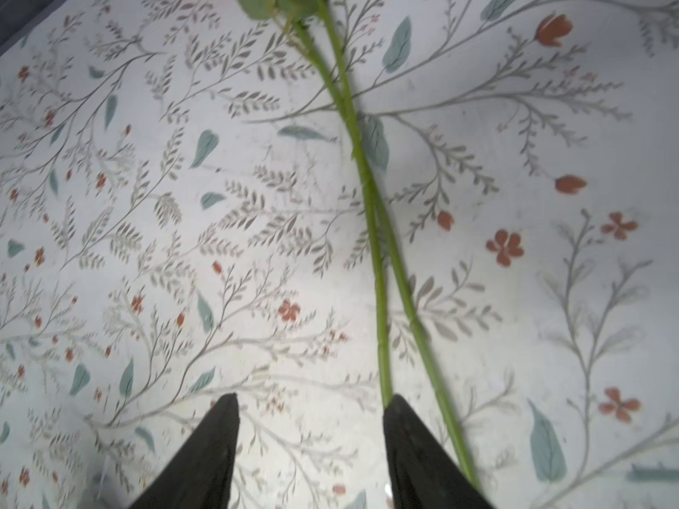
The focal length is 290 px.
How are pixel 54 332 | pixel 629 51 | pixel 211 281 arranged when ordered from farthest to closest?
pixel 54 332, pixel 211 281, pixel 629 51

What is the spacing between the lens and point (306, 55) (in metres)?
0.189

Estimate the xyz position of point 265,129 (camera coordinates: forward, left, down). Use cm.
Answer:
(19.6, 5.4, -8.3)

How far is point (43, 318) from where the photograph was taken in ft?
0.828

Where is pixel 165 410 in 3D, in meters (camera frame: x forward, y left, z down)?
(0.210, 0.135, 0.113)

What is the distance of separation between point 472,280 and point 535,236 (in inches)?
1.41

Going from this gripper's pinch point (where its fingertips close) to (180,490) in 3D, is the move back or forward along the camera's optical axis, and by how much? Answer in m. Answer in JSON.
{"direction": "back", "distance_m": 0.038}

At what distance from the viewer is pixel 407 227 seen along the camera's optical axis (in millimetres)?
169

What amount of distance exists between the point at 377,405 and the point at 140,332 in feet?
0.631

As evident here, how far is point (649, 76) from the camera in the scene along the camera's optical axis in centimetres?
14.4

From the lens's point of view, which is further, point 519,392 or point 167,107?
point 167,107

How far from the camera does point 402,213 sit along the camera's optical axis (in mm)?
170

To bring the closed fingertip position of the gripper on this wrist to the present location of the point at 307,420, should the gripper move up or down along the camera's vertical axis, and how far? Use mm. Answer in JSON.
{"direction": "down", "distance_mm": 49}

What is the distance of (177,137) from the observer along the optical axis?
0.216 metres

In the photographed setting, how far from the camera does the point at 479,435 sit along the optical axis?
157 mm

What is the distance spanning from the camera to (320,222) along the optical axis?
0.183 metres

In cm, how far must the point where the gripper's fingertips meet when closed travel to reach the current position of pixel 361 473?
10.7

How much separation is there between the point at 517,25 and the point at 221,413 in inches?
8.52

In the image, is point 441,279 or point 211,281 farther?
point 211,281

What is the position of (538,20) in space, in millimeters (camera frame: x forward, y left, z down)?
(156, -102, -113)

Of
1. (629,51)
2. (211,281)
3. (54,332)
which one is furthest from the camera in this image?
(54,332)

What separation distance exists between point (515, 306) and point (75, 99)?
1.303 feet

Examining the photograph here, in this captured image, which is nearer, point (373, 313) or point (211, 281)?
point (373, 313)

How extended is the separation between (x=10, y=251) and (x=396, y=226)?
39.9cm

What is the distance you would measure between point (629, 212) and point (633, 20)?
0.278 feet

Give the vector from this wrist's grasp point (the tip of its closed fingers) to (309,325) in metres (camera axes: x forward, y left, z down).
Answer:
(0.088, 0.010, -0.006)

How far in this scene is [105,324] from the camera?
0.755 ft
